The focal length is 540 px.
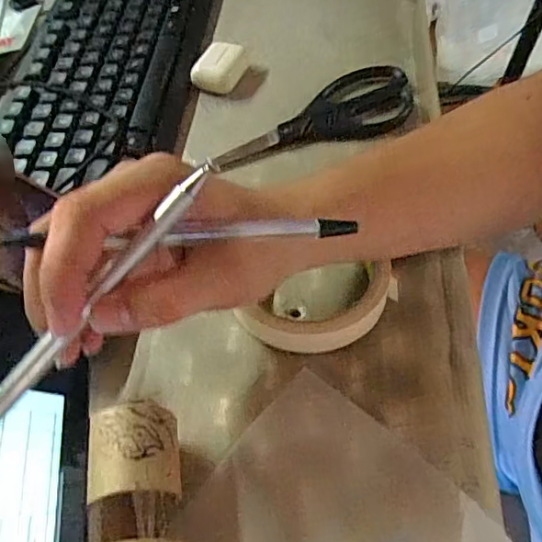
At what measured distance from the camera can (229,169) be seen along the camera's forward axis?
1.291ft

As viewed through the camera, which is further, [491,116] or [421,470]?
[491,116]

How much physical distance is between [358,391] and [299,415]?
34mm

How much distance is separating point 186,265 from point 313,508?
137 mm

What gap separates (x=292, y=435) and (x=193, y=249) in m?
0.12

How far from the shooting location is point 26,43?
45.5 centimetres

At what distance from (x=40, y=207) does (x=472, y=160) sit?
24.7 cm

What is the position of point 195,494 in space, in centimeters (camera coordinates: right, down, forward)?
(-3.7, 10.9, 25.7)

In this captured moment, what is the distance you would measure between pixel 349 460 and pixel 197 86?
320mm

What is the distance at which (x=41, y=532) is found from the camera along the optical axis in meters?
0.20

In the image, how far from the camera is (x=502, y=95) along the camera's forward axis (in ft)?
1.10

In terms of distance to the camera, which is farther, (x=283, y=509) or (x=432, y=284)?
(x=432, y=284)

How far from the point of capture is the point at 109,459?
228 mm

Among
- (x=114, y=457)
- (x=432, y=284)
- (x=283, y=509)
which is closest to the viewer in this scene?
(x=114, y=457)

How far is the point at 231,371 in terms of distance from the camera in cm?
29.9

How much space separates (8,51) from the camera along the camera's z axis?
1.498 feet

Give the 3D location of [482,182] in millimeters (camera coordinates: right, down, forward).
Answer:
(115, -48, 302)

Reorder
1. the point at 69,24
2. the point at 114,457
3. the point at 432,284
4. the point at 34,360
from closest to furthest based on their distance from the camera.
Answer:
the point at 34,360, the point at 114,457, the point at 432,284, the point at 69,24

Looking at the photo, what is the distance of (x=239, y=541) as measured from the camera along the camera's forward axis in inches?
9.74

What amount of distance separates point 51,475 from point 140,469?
3.7 centimetres

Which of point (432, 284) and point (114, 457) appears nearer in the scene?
point (114, 457)

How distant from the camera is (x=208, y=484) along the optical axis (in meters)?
0.26

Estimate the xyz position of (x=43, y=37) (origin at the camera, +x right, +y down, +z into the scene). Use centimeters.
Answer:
(-19.6, -20.1, 45.5)
